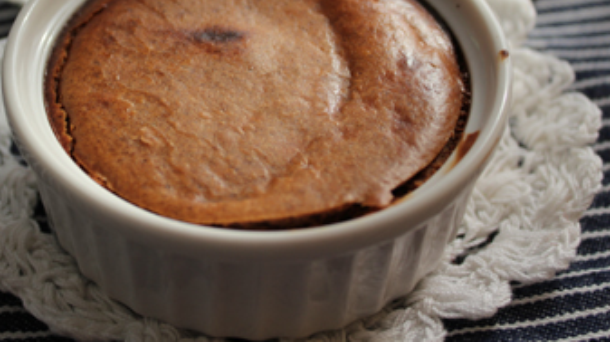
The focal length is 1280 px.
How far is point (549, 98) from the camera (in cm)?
28.3
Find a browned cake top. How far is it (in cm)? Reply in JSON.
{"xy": [256, 87], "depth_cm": 25.2}
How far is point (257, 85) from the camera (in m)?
0.25
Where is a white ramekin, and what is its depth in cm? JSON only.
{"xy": [234, 256], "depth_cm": 21.7}
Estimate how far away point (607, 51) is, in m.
0.31
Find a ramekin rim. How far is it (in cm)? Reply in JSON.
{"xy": [259, 237], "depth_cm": 21.7}
